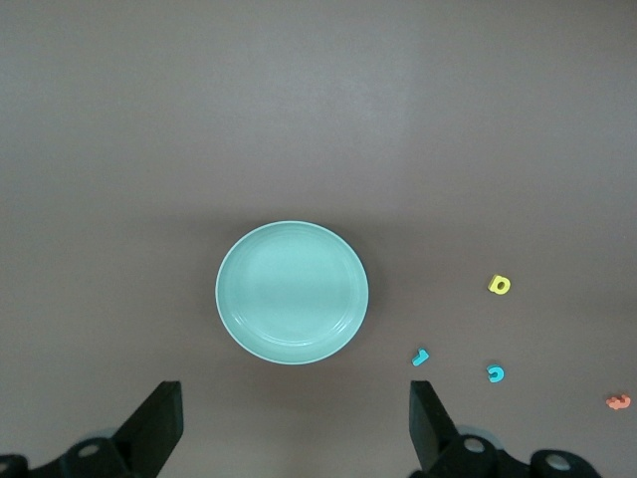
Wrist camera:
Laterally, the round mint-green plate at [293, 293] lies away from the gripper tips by one inch left.
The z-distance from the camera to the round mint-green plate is twenty-one inches.
